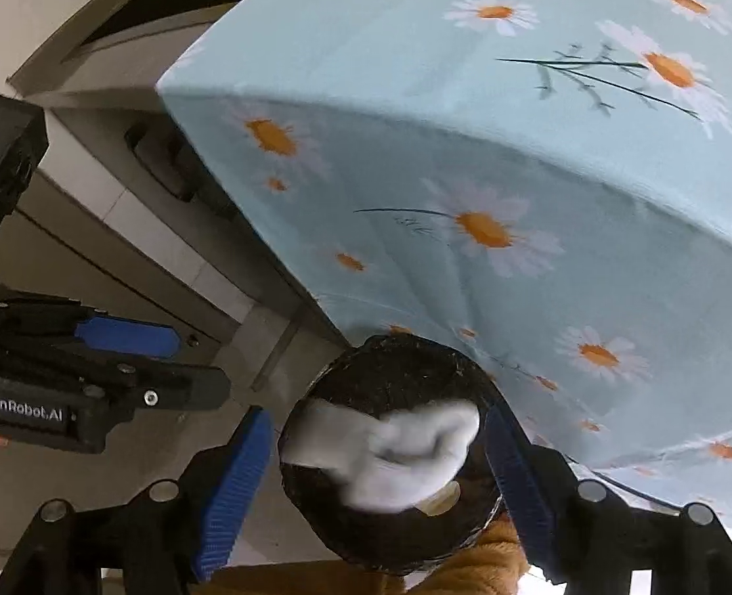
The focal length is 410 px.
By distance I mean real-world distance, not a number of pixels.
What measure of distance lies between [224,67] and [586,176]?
0.17 m

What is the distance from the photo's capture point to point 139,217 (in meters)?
0.69

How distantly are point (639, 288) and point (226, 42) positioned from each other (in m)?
0.23

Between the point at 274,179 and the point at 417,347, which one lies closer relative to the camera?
the point at 274,179

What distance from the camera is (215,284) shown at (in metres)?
0.96

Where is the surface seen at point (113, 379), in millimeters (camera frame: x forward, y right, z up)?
(111, -82, -26)

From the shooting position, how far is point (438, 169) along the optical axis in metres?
0.13

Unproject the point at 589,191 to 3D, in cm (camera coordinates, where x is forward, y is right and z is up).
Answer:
(9.9, 6.3, 3.1)

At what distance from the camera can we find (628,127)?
0.09 meters

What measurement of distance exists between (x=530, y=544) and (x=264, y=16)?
0.26 meters

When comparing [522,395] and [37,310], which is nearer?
[37,310]

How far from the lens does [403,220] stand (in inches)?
7.28

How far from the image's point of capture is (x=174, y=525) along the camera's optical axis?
0.07 meters

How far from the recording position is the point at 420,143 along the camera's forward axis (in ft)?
0.41

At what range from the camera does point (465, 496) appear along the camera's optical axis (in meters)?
0.39

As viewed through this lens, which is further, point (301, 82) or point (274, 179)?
point (274, 179)

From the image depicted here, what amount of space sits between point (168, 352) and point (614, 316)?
0.22m

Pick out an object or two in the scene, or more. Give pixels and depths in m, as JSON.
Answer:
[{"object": "bin", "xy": [379, 541], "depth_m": 0.384}, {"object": "light blue daisy cloth", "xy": [608, 154], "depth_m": 0.092}]
